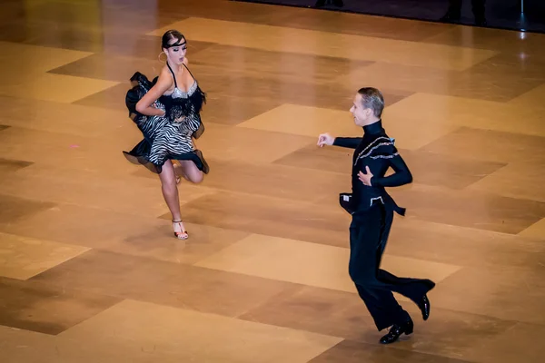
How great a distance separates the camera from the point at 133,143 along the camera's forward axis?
23.6 metres

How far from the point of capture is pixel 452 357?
1535 centimetres

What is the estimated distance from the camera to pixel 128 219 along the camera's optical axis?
1996 centimetres

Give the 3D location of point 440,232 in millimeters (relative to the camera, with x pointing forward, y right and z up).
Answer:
(19344, 1453, -443)

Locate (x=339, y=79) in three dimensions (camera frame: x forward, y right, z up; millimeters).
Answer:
(27484, 818, 1252)

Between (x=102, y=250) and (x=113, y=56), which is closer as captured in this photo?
(x=102, y=250)

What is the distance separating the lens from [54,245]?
62.1 feet

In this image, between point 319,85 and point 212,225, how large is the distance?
7.63 metres

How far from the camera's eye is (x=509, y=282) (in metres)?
17.5

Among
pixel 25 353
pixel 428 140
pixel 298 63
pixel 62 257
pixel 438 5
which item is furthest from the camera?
pixel 438 5

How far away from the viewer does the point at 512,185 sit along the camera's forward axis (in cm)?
2132

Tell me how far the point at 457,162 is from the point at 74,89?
20.6ft

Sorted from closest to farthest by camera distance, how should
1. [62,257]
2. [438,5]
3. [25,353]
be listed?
[25,353] < [62,257] < [438,5]

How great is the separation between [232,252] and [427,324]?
9.36 feet

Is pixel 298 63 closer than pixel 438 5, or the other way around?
pixel 298 63

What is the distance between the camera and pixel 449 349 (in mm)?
15523

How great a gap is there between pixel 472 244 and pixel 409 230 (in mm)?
767

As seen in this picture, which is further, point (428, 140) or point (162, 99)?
point (428, 140)

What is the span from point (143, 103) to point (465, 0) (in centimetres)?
1739

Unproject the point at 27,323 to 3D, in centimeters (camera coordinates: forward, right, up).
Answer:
(1638, -179, -104)

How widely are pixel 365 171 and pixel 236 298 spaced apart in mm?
2468

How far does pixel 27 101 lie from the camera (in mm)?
26154

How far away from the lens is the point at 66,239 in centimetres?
1916
